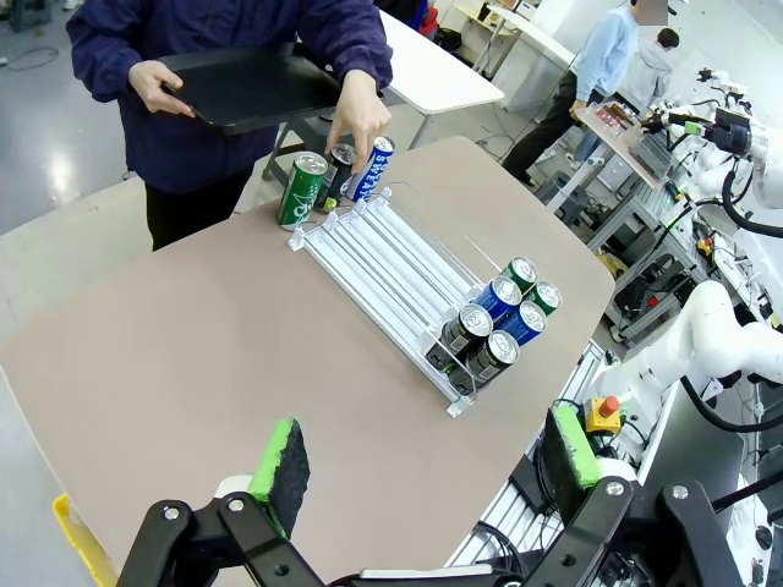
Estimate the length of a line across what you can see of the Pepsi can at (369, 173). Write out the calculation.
Physical size ≈ 13.6 cm
Edge pixels: (353, 201), (390, 138)
Size in pixels = sqrt((390 - 353)^2 + (201 - 138)^2) = 73 px
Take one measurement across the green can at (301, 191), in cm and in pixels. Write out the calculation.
Physical size ≈ 4.7 cm
Edge pixels: (286, 186), (315, 196)
Size in pixels = sqrt((315 - 286)^2 + (196 - 186)^2) = 31 px
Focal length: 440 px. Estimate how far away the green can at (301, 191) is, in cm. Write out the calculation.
Distance from the camera = focal length * physical size / size in pixels = 440 * 4.7 / 31 = 66.7 cm
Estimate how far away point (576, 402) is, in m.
0.97
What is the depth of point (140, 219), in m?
1.65
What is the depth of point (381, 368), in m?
0.64
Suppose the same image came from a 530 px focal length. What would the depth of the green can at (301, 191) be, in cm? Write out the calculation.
Distance from the camera = focal length * physical size / size in pixels = 530 * 4.7 / 31 = 80.4 cm
